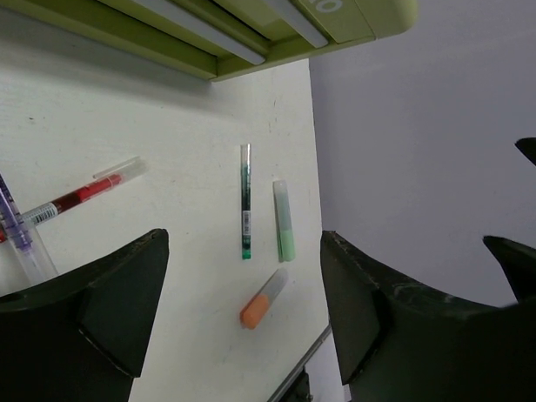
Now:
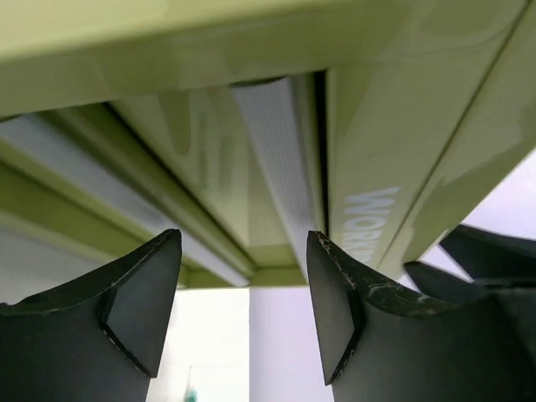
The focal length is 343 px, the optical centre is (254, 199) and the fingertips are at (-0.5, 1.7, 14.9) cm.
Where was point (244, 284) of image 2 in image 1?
[261, 62]
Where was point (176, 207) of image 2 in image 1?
out of view
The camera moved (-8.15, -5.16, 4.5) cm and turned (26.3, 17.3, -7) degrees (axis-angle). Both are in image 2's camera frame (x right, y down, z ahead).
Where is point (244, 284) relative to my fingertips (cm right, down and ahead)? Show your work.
In image 1: (261, 62)
Lens distortion: small
Corrected for the turn = (261, 62) rotated by (-26.3, -17.3, 7) degrees = (163, 221)
Shift in x = 163 - 244 = -81 px
Pixels from centre = 163 - 254 = -91 px
Depth = (focal length * move right - pixels from centre * move ahead) / shift = (343 * (-8.15) - (-91) * 4.5) / (-81) = (-2795.45 - (-409.5)) / (-81) = -2385.95 / (-81) = 29.5 cm
Right of the camera = (x - centre x) * depth / focal length = (244 - 254) * 29.5 / 343 = -0.9 cm
Down from the camera = (y - centre y) * depth / focal length = (284 - 199) * 29.5 / 343 = 7.3 cm
From the fingertips = (right, down, depth) - fingertips = (-0.9, 7.3, 29.5) - (-0.5, 1.7, 14.9) = (-0.4, 5.6, 14.6) cm
Would the fingertips close on that exact spot? no
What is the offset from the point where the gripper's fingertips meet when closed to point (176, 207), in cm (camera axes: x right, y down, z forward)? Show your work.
In image 1: out of view, so can't triangulate
Estimated depth: about 14.7 cm
Right of the camera = (x - centre x) * depth / focal length = (176 - 254) * 14.7 / 343 = -3.3 cm
Down from the camera = (y - centre y) * depth / focal length = (207 - 199) * 14.7 / 343 = 0.3 cm
From the fingertips = (right, down, depth) - fingertips = (-3.3, 0.3, 14.7) - (-0.5, 1.7, 14.9) = (-2.8, -1.4, -0.2) cm
Would the fingertips close on that exact spot? maybe
